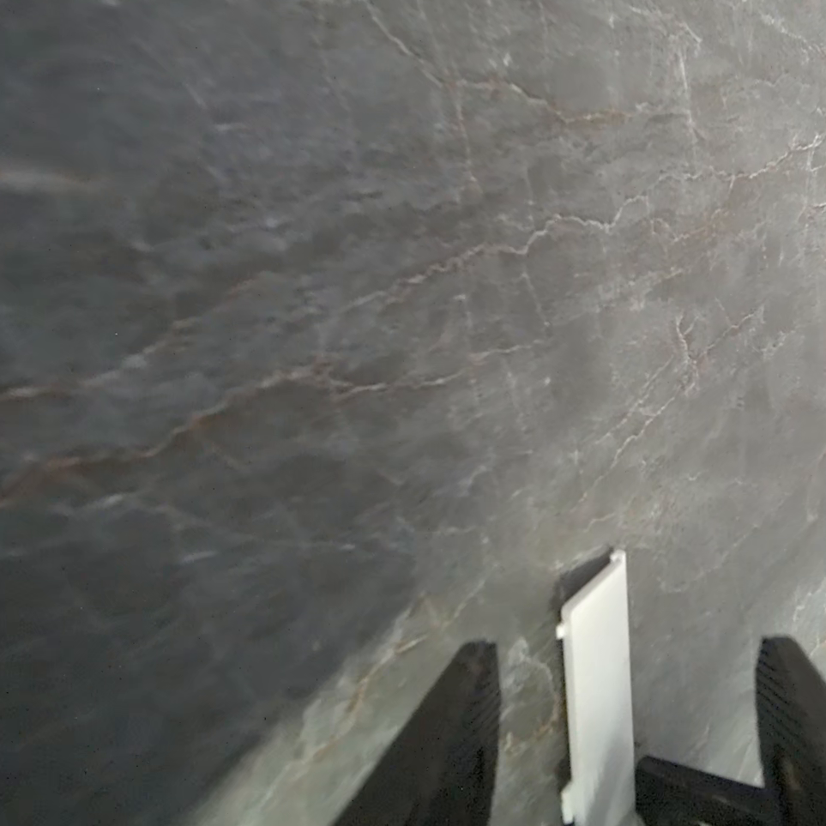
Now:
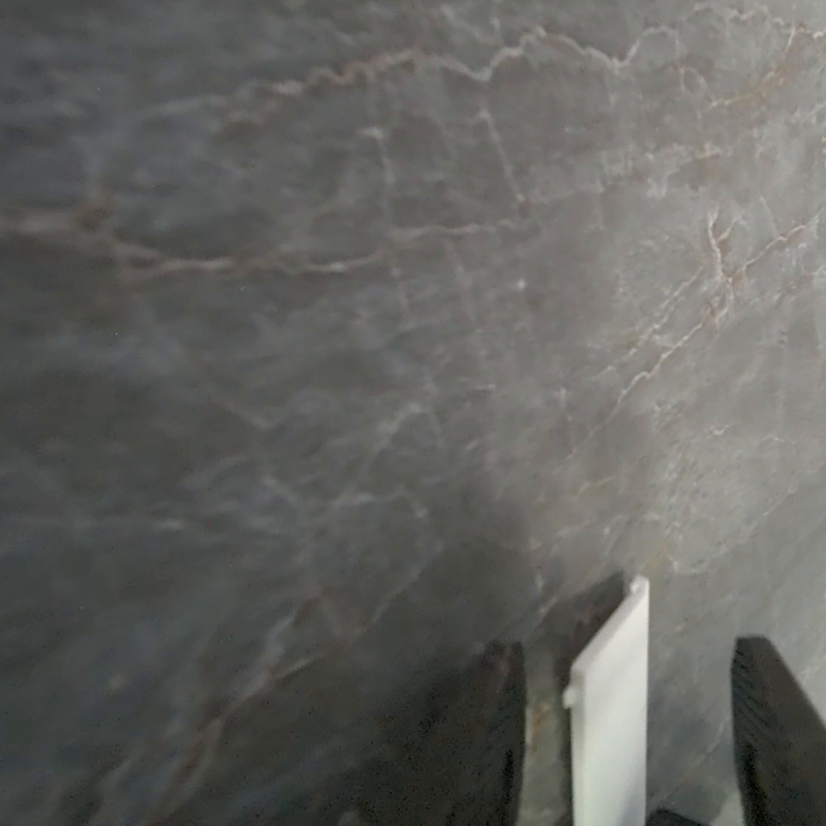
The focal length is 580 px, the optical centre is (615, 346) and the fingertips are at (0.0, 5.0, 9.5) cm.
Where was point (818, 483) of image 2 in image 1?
[780, 519]
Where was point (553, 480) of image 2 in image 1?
[570, 517]
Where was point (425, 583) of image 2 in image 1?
[487, 590]
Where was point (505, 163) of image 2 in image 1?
[537, 303]
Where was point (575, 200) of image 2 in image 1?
[581, 320]
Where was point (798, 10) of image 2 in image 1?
[737, 162]
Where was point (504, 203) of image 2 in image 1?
[536, 329]
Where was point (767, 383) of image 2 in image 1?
[729, 438]
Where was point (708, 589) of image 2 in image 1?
[690, 606]
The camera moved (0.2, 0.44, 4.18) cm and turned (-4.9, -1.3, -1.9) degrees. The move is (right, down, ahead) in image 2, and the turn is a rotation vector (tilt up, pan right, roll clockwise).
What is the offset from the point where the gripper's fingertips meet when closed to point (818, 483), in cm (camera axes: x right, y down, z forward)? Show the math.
In image 1: (780, 519)
Lens distortion: small
Without the rotation = (780, 519) rotated by (4.9, 1.3, 1.9) degrees = (786, 473)
Disparity in x = 786 - 818 = -32 px
Pixels from centre = 786 - 615 = 171 px
Depth = (focal length * move right - pixels from centre * move ahead) / disparity = (580 * 0.2 - 171 * 4.18) / (-32) = (116 - 714.78) / (-32) = -598.78 / (-32) = 18.7 cm
Right of the camera ~ 6.6 cm
Down from the camera ~ 4.1 cm
From the fingertips = (right, down, depth) - fingertips = (6.6, 4.1, 18.7) - (0.0, 5.0, 9.5) = (6.6, -0.9, 9.2) cm
Would the fingertips close on that exact spot? no
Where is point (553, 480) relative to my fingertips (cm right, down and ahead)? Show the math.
In image 1: (570, 517)
Lens distortion: small
Without the rotation = (570, 517) rotated by (4.9, 1.3, 1.9) degrees = (579, 463)
Disparity in x = 579 - 553 = 26 px
Pixels from centre = 579 - 615 = -36 px
Depth = (focal length * move right - pixels from centre * move ahead) / disparity = (580 * 0.2 - (-36) * 4.18) / 26 = (116 - (-150.48)) / 26 = 266.48 / 26 = 10.2 cm
Right of the camera ~ -1.1 cm
Down from the camera ~ 2.2 cm
From the fingertips = (right, down, depth) - fingertips = (-1.1, 2.2, 10.2) - (0.0, 5.0, 9.5) = (-1.1, -2.8, 0.7) cm
Would the fingertips close on that exact spot? no
